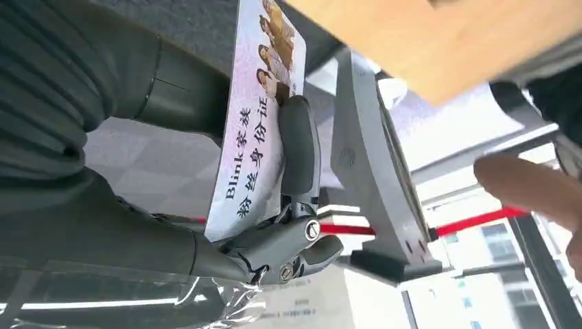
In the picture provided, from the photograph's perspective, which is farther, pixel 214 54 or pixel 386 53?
pixel 214 54

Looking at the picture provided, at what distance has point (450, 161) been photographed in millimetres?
3441

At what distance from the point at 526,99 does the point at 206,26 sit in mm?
1176

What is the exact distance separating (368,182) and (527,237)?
8.258ft

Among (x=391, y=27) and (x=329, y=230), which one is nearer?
(x=391, y=27)

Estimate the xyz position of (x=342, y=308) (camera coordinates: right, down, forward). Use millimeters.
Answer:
(527, 1477, 3080)

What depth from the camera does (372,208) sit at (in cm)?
120.1

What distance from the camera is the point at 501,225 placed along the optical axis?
3.211m

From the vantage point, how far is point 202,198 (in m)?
3.259

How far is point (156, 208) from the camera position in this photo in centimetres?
329.4

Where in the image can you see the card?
(257,123)

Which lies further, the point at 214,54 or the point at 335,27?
the point at 214,54

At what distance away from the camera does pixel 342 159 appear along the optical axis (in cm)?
136.2

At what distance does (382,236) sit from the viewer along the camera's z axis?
1.146m

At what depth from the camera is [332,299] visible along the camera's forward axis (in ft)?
10.415

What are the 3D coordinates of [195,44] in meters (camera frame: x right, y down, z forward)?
(-0.436, -0.560, 1.350)

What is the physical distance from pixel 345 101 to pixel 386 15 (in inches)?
43.89

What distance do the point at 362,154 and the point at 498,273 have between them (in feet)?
9.501
